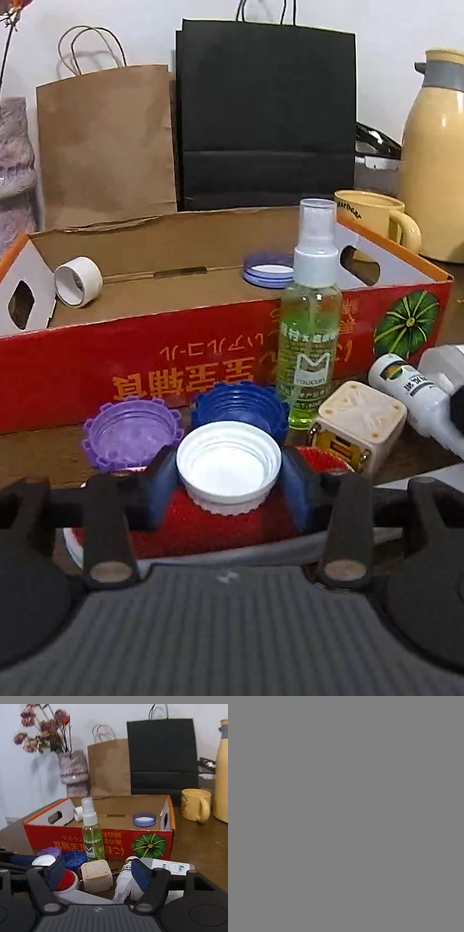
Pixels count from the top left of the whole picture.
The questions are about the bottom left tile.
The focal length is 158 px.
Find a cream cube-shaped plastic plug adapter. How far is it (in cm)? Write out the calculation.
Pixel: (97, 875)
Opposite edges: (82, 879), (111, 872)
Apparent size = √((111 − 82)² + (879 − 872)²) = 30 px
Physical size ≈ 4.3 cm
Depth = focal length × physical size / apparent size = 158 × 4.3 / 30 = 22.6 cm
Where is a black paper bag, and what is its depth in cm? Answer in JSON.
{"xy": [162, 755], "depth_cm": 48.5}
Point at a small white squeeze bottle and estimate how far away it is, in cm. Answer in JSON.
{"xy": [127, 880], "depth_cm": 20.3}
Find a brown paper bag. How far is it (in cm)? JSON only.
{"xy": [109, 768], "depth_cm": 63.7}
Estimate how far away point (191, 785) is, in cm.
47.5
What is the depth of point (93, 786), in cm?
72.4
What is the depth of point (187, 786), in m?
0.48
